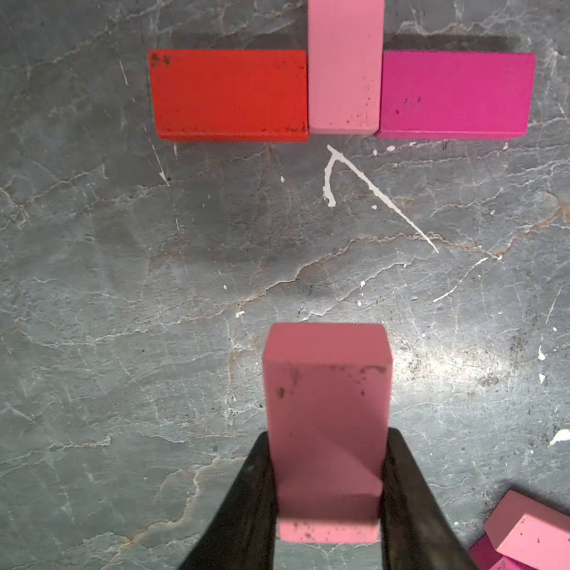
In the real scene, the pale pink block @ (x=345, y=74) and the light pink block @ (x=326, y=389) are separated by 11 cm, point to point.
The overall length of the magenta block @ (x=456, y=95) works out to 6 cm.
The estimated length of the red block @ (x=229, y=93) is 6 cm.
